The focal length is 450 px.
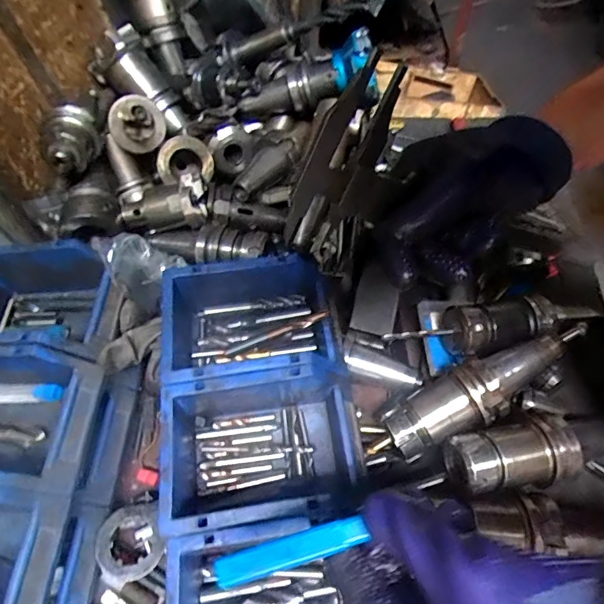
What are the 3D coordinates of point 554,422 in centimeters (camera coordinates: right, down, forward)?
(22.0, 10.5, 39.0)

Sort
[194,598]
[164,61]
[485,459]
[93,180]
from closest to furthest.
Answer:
[194,598] < [485,459] < [93,180] < [164,61]

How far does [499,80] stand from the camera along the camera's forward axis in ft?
6.358

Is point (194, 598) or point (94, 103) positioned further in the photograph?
point (94, 103)

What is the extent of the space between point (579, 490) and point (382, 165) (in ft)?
1.204

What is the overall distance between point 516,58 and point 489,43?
17.2cm

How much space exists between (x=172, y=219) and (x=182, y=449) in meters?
0.235

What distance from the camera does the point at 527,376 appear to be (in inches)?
15.46

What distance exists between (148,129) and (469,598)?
17.05 inches

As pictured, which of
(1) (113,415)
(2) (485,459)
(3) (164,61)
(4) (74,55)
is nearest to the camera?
(2) (485,459)

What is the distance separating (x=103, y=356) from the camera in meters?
0.389

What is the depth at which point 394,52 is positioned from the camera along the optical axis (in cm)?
138.7

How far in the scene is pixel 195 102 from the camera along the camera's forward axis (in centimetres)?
59.0

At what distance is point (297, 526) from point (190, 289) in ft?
0.703

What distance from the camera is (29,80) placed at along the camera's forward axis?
1.579 ft

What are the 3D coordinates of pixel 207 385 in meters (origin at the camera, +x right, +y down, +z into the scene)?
(-0.073, 0.065, 0.348)

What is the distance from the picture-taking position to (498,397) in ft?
1.266

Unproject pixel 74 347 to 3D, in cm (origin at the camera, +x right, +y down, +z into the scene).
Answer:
(-19.3, 3.9, 37.9)

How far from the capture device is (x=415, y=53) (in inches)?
56.67

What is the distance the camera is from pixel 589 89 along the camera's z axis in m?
0.320

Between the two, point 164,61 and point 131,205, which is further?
point 164,61

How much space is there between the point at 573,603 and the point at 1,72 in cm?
59.5
